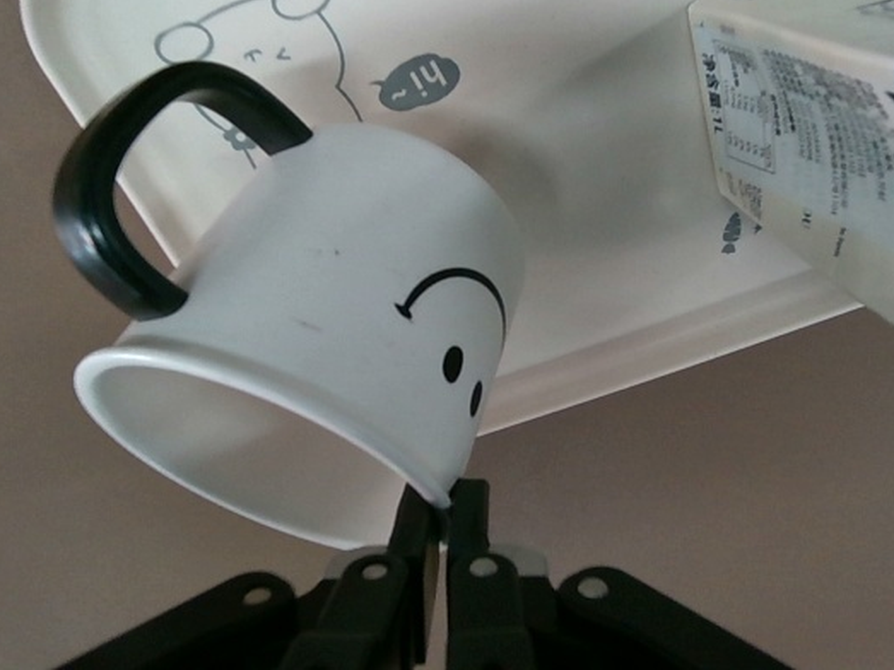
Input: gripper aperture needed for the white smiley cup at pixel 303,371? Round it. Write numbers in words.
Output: Ten centimetres.
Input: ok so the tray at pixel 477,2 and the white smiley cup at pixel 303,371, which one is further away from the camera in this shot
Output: The tray.
